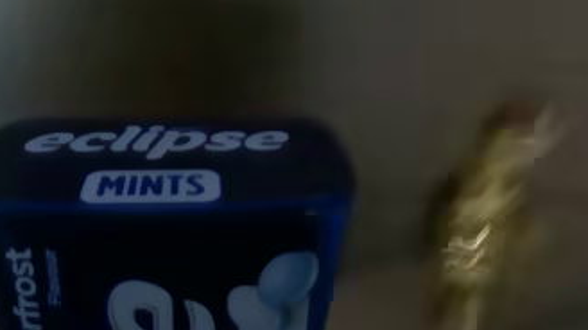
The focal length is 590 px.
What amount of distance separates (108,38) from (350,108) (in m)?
0.053

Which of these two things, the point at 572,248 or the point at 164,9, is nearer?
the point at 164,9

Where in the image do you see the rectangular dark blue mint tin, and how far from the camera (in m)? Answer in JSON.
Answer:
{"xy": [155, 303], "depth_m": 0.055}

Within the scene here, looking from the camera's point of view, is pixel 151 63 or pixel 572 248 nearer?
pixel 151 63

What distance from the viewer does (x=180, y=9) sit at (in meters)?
0.115

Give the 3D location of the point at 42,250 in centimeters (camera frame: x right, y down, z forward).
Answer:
(-2.3, 0.8, 5.1)

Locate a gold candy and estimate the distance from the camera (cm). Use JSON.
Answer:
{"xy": [492, 221], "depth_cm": 14.8}

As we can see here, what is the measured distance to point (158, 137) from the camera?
61mm

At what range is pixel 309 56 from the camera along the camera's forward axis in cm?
12.5

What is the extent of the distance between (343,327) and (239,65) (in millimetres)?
72

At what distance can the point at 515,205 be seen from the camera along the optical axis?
149mm

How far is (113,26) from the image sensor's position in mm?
112

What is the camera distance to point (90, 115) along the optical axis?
0.382 feet

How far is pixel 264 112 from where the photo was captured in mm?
126

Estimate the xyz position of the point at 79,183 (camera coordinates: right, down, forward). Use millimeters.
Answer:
(-20, 2, 53)

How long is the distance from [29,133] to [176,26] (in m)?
0.062

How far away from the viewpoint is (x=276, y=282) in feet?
0.183

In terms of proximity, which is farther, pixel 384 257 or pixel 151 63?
pixel 384 257

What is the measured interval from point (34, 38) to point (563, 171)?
0.123 meters
